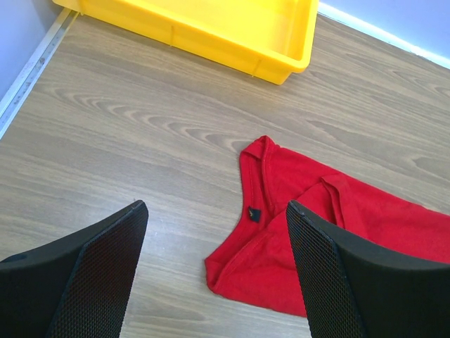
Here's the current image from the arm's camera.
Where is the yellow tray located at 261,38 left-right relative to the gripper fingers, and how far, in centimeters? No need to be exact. The arm's lateral step to align the jaws with the yellow tray located at 261,38 is 6 cm to the right.
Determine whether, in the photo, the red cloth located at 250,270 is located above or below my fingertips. The red cloth located at 250,270 appears below the fingertips in the photo.
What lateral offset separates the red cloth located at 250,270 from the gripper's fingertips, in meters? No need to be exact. The lateral move that lines the hand up with the red cloth located at 250,270 is 0.03 m to the right.
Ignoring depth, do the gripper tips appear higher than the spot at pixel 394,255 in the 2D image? Yes.
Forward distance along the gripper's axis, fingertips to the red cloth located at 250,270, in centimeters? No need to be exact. The gripper's remaining advance to be level with the red cloth located at 250,270 is 3 cm.
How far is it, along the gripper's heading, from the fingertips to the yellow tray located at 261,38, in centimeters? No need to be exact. The approach-axis offset between the TCP and the yellow tray located at 261,38 is 37 cm.
